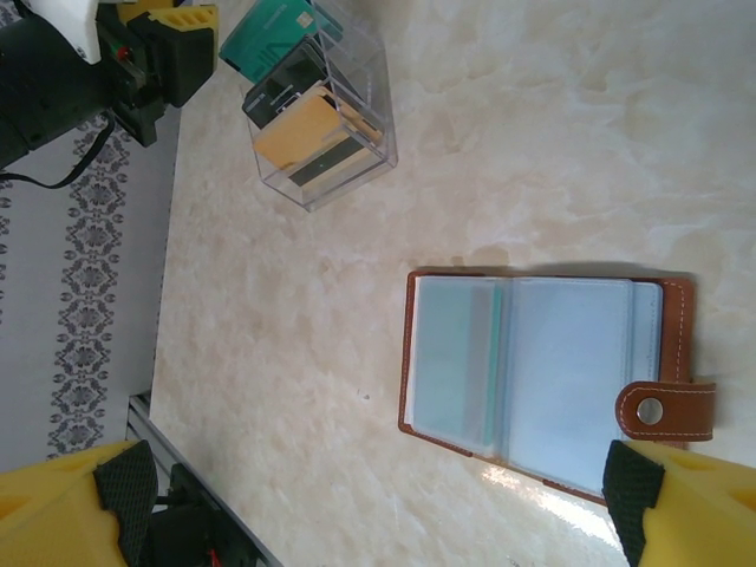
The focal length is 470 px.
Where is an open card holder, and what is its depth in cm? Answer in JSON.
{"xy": [543, 378], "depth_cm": 22.5}
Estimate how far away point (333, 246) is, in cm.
36.8
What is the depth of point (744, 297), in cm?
17.9
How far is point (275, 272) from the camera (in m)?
0.428
